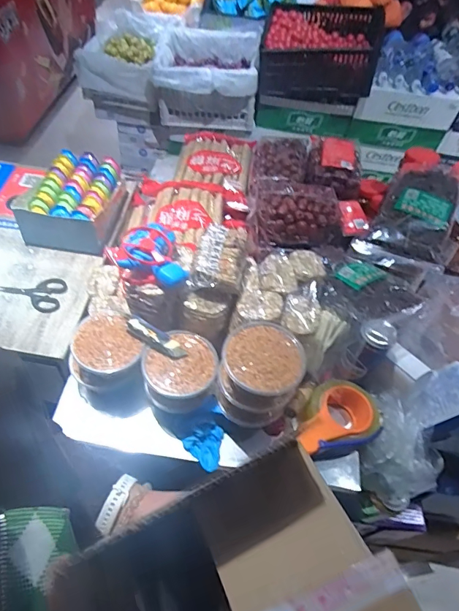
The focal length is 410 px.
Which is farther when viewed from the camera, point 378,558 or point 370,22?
point 370,22

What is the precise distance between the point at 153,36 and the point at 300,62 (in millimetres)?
909

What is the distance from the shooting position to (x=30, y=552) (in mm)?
244

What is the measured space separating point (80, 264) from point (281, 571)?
668 millimetres

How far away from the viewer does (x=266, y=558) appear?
0.30 meters

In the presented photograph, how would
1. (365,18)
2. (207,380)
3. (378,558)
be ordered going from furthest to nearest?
(365,18) > (207,380) > (378,558)

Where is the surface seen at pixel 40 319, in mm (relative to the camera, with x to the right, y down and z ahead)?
(-335, 25, 713)

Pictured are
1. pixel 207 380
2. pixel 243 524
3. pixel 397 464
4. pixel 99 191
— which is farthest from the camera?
pixel 99 191

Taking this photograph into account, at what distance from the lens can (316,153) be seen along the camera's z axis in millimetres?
933

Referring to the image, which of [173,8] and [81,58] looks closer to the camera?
[81,58]

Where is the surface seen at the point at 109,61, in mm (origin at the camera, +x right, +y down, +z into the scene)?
(-520, -1041, 1810)

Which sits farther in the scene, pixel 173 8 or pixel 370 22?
pixel 173 8

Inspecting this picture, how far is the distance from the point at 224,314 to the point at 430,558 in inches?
46.77

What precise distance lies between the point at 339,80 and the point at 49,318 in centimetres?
146.2

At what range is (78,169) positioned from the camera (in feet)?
2.83

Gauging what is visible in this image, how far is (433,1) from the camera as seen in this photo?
166.7 centimetres

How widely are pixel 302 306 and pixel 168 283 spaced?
0.664 feet

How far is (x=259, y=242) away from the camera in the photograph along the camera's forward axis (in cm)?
83.1

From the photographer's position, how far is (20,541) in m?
0.24

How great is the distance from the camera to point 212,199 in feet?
2.86

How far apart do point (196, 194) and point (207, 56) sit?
1.28 m

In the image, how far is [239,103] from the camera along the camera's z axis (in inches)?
68.77

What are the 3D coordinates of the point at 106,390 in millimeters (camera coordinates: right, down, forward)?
(-206, 143, 672)
